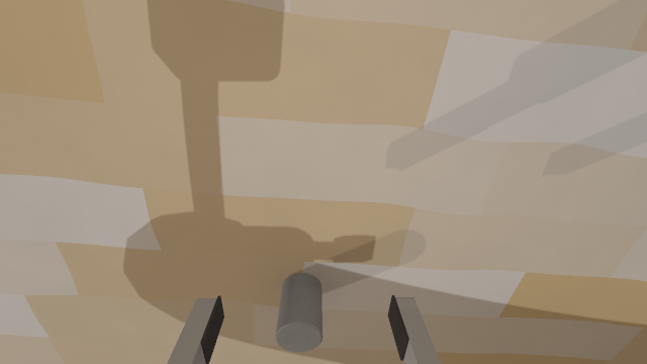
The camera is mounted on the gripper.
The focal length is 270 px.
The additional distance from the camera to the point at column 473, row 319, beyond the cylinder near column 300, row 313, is 0.055 metres.
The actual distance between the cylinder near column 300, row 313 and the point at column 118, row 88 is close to 0.146 metres.
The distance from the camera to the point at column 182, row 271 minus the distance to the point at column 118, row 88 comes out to 0.053 metres.
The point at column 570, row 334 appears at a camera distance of 0.220 metres.
